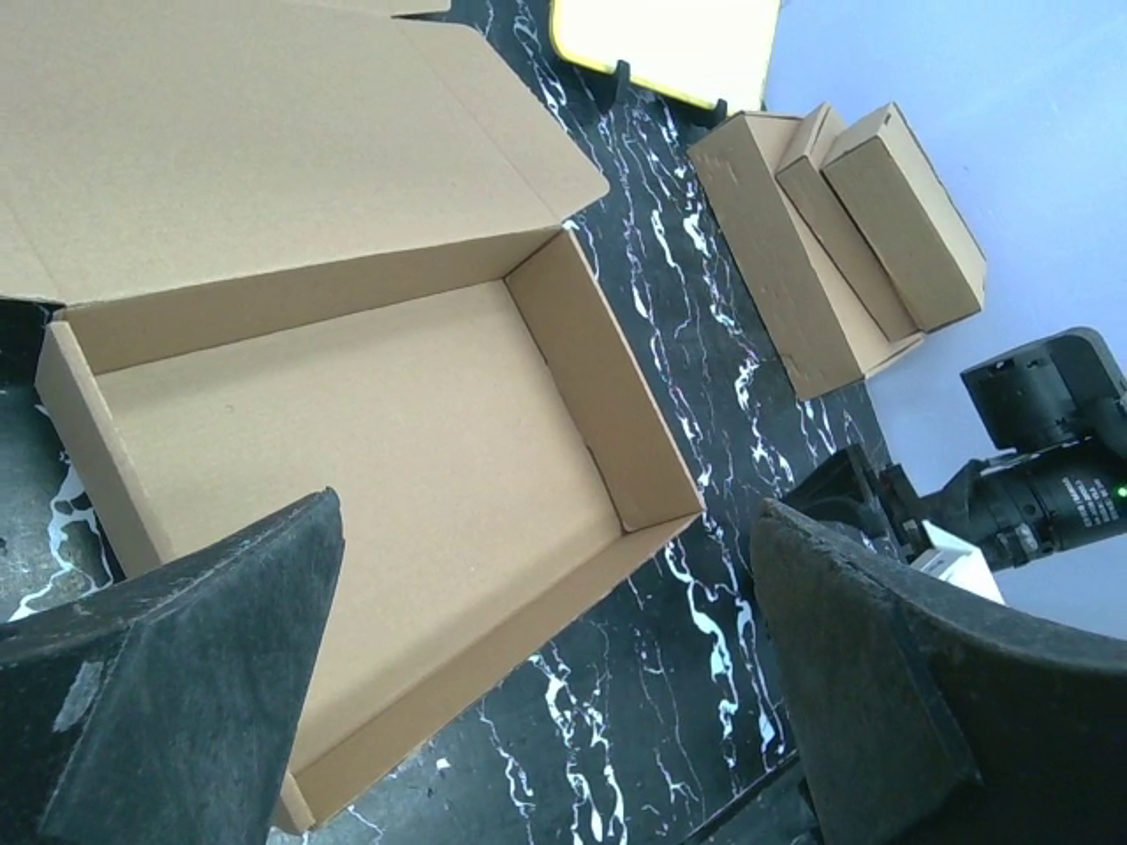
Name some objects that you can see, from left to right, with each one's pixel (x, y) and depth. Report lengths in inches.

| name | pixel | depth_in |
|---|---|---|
| brown cardboard box | [291, 250] | 10.9 |
| white yellow board | [699, 53] | 24.0 |
| brown cardboard box | [800, 175] | 23.3 |
| brown cardboard box | [824, 335] | 23.8 |
| brown cardboard box | [879, 171] | 22.2 |

